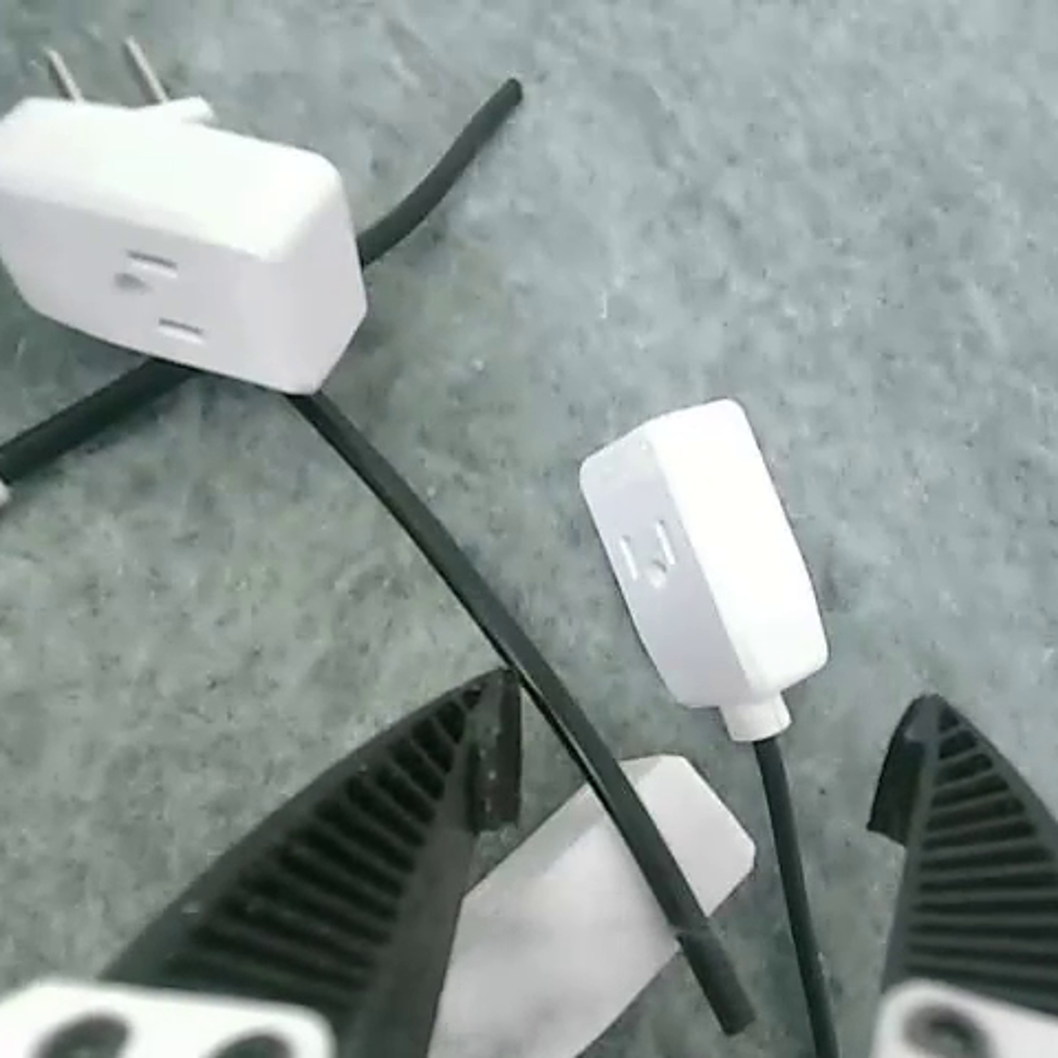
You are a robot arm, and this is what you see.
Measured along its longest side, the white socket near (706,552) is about 2 inches.
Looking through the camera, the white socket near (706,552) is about 6 inches away.
